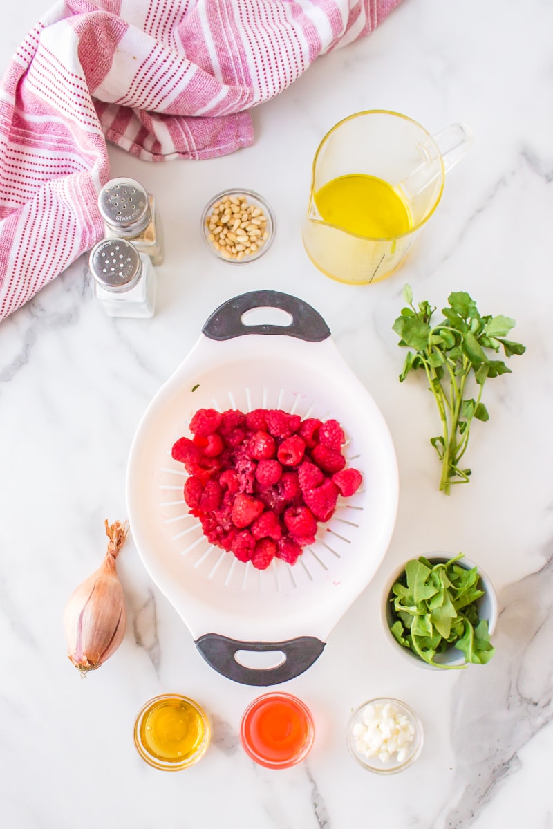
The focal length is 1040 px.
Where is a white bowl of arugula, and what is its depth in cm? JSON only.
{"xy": [441, 612], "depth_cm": 76.7}
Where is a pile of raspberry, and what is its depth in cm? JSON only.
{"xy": [263, 480], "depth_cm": 78.0}
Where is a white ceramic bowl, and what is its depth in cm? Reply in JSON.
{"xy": [452, 650], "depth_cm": 81.1}
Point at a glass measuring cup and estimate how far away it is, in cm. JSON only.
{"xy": [375, 192], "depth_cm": 84.6}
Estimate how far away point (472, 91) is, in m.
0.88
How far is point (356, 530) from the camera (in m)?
0.80
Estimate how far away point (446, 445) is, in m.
0.83
